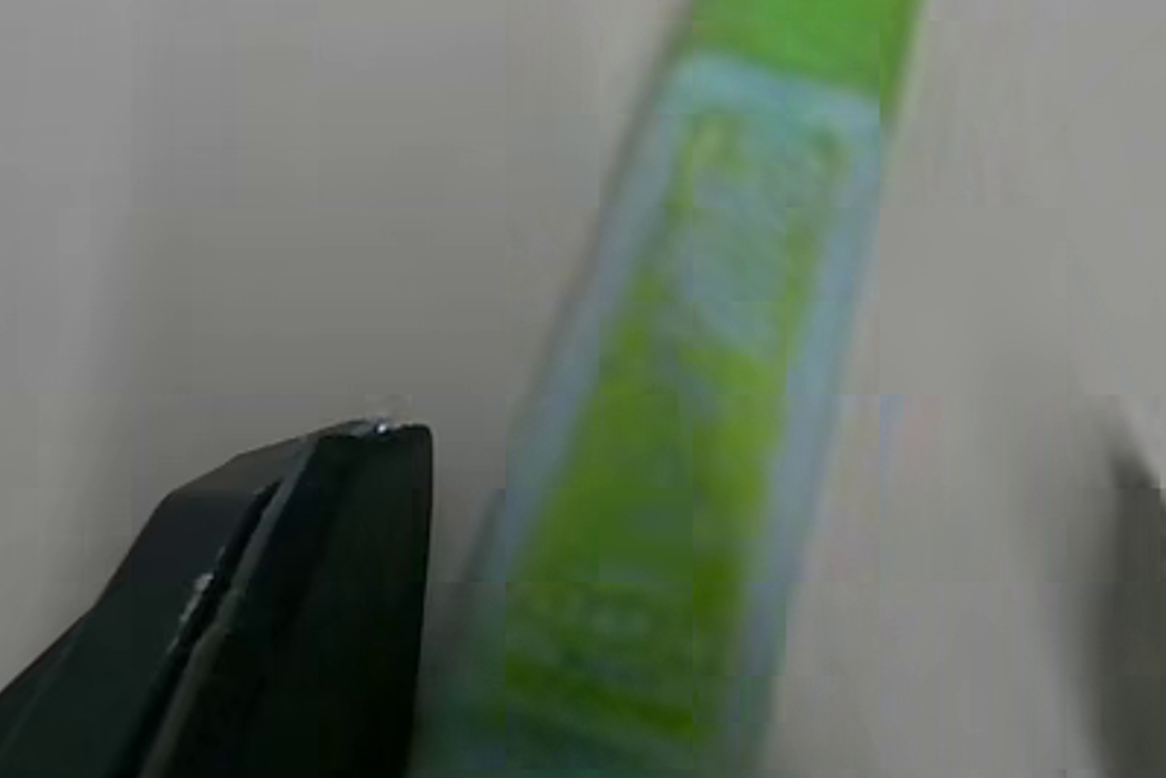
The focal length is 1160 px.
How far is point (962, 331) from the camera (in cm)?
11.1
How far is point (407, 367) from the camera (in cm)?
10.1
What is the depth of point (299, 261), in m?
0.107
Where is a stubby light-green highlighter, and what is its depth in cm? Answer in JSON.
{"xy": [597, 712], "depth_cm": 8.0}
